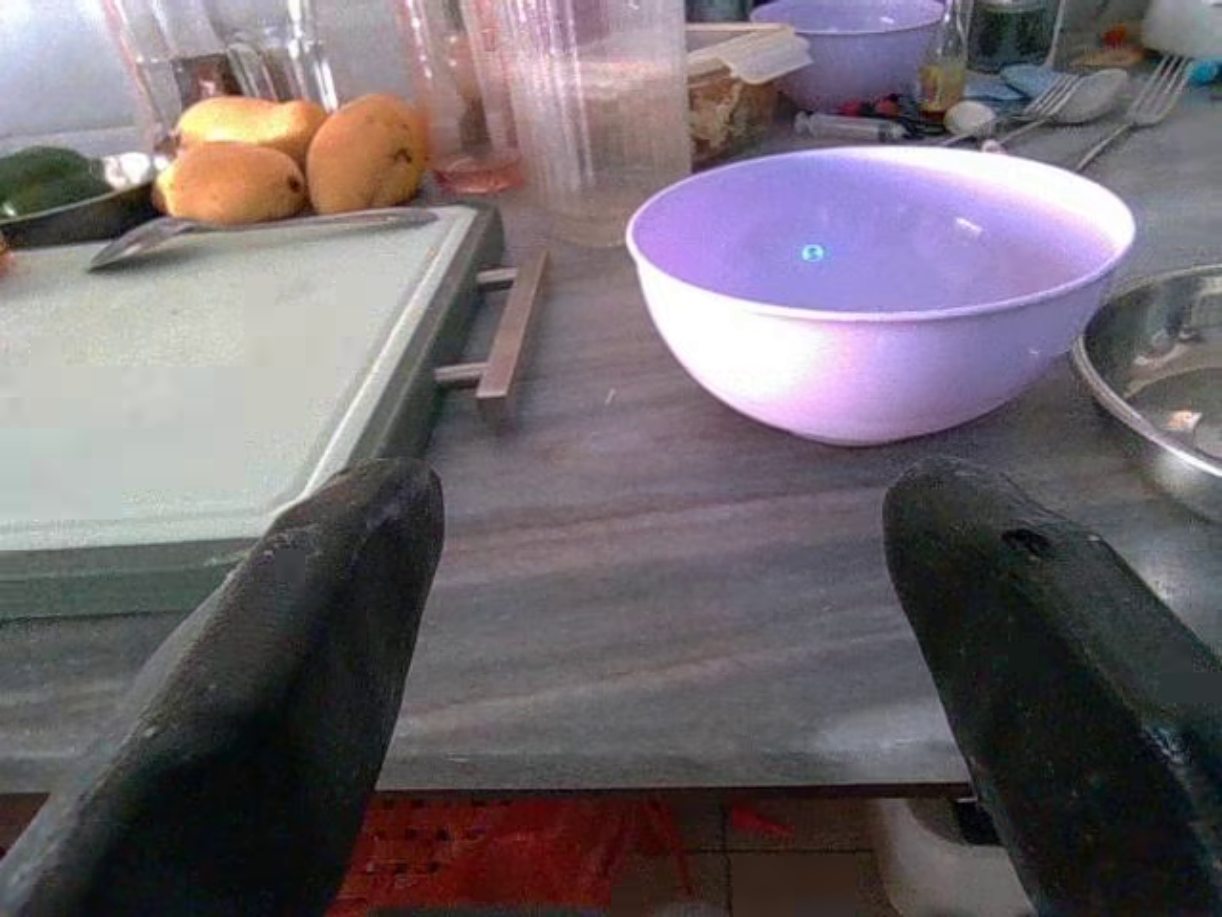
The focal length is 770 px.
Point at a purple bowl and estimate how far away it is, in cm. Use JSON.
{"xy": [879, 285], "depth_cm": 26.2}
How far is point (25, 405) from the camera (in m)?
0.277
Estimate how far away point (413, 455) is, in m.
0.246
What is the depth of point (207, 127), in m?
0.500
